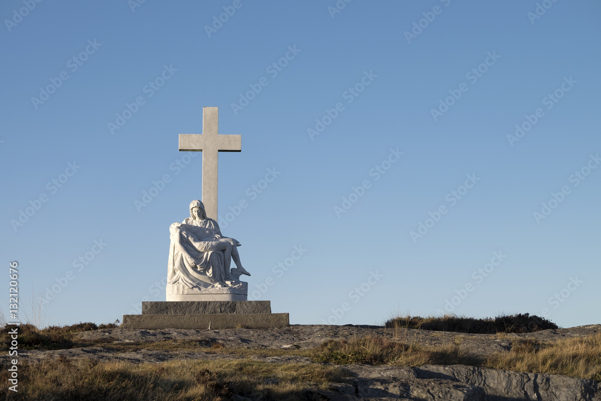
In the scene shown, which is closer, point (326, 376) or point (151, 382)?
point (151, 382)

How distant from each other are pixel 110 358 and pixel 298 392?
3.22 m

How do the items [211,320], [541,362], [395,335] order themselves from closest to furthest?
[541,362] < [395,335] < [211,320]

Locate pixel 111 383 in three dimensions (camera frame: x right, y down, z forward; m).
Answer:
(-1.82, 1.76, 6.22)

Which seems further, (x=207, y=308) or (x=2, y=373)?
(x=207, y=308)

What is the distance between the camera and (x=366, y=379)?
25.8ft

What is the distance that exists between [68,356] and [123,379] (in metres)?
2.67

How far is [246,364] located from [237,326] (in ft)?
18.1

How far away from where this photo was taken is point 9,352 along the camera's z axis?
9.16 metres

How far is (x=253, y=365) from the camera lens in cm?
812

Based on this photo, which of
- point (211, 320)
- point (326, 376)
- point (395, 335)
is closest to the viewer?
point (326, 376)

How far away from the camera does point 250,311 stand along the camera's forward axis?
14.0 meters

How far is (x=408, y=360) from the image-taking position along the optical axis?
8844mm

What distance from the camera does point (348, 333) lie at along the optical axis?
40.8ft

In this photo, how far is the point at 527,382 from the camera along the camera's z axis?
872 cm

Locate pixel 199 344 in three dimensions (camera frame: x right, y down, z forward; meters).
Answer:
(-1.74, 2.50, 11.16)

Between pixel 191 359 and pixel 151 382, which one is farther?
pixel 191 359

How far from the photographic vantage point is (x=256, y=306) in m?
14.0

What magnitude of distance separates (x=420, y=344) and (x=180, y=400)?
5738 mm

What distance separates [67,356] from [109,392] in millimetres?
2831

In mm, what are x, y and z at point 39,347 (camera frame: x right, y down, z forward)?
(-4366, 2467, 10805)

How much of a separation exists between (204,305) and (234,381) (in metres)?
7.14

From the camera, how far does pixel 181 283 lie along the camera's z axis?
47.3ft
